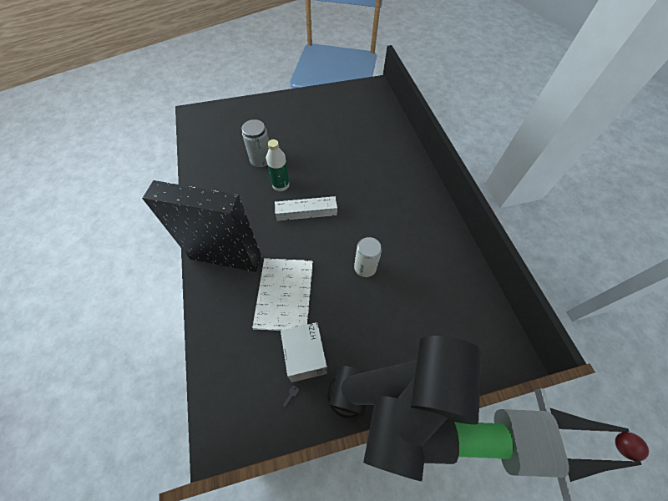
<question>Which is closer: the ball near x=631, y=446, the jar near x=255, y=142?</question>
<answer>ball</answer>
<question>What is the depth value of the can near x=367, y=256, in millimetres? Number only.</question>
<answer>848</answer>
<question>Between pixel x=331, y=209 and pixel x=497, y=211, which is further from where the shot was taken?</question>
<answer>pixel x=497, y=211</answer>
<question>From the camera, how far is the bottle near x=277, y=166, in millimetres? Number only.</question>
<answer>1004</answer>
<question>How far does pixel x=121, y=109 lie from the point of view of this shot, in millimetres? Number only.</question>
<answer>2358</answer>
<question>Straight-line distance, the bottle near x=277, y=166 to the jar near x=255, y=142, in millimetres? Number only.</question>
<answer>128</answer>
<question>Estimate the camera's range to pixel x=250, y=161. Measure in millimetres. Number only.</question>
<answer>1156</answer>
